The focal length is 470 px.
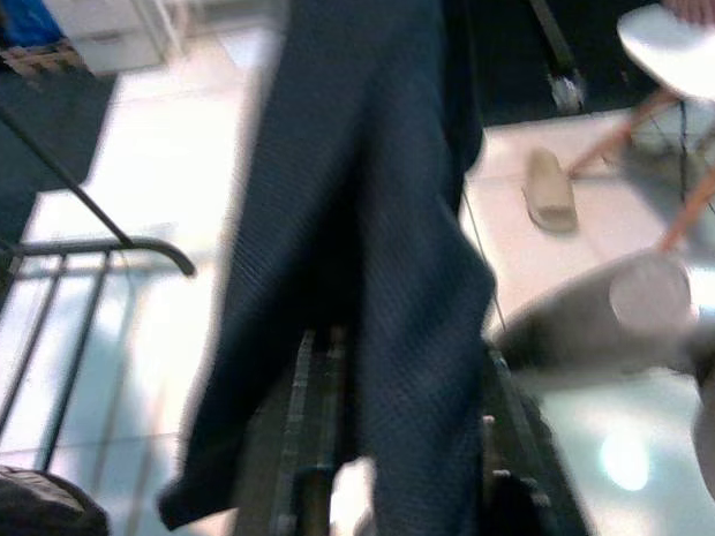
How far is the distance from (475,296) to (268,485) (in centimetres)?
4.1

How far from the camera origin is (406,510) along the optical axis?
0.209ft

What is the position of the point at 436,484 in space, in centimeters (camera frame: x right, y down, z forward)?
(1.1, 3.0, 6.4)

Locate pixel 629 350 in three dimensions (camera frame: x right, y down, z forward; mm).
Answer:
(190, 58, 329)

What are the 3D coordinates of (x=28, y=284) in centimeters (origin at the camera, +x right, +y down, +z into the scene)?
(-77.7, 3.8, 110.8)

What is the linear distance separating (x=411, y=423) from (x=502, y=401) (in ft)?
0.05

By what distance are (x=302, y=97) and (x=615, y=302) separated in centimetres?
32.1

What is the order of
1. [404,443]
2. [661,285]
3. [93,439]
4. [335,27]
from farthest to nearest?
[93,439]
[661,285]
[335,27]
[404,443]

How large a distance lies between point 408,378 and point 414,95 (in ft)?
0.16

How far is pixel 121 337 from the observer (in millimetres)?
1007

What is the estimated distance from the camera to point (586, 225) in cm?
104.3

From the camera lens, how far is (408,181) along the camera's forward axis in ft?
0.25

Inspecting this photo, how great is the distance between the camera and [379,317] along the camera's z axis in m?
0.07

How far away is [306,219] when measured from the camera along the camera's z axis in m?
0.08

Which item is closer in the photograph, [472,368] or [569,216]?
[472,368]

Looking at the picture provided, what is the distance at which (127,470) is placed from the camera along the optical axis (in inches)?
33.81

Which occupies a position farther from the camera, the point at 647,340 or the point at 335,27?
the point at 647,340

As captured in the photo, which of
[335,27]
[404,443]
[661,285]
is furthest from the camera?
[661,285]

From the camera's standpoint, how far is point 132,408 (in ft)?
3.02

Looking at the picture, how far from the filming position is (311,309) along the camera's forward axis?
0.293 feet

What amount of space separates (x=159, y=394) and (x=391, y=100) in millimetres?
975

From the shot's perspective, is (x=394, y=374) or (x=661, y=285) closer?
(x=394, y=374)

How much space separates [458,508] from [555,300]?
378 millimetres
